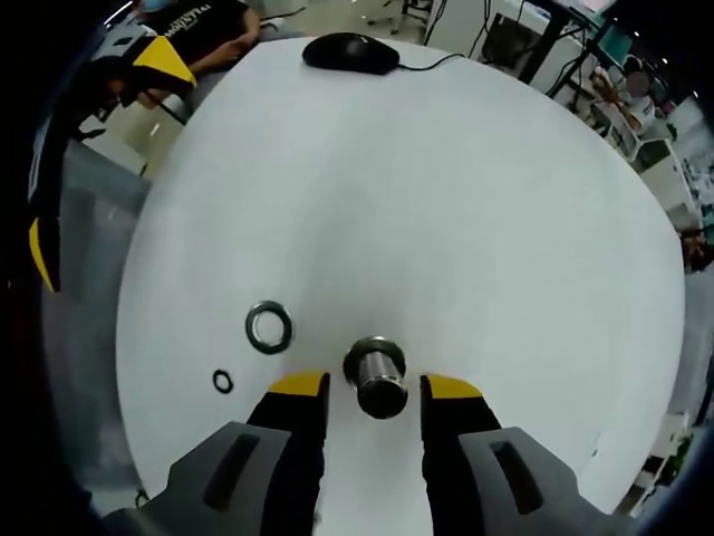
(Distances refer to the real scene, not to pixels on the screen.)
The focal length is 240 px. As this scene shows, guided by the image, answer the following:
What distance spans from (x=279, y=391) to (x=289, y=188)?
0.442 ft

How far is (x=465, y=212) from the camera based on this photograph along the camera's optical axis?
0.16 meters

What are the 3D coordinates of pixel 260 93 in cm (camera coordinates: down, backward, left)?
(-19.1, -17.9, 11.2)

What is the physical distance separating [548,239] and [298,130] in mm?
231

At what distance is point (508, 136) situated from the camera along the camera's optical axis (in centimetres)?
17.3

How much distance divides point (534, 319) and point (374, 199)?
15.1 cm

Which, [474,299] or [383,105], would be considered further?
[383,105]

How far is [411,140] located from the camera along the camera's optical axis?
167 millimetres

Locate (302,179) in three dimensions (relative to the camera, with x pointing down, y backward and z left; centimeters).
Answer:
(-6.9, -16.0, 4.6)

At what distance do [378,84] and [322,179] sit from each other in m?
0.13

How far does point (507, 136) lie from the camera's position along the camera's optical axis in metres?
0.17

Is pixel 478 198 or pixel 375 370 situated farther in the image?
pixel 478 198

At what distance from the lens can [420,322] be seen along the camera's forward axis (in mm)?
145

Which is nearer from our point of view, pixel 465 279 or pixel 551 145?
pixel 465 279

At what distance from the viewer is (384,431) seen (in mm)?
133

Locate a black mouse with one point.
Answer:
(348,53)

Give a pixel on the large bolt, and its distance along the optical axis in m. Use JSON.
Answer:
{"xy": [376, 379], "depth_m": 0.080}

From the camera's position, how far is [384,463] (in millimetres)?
128

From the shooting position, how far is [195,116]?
17.7 centimetres
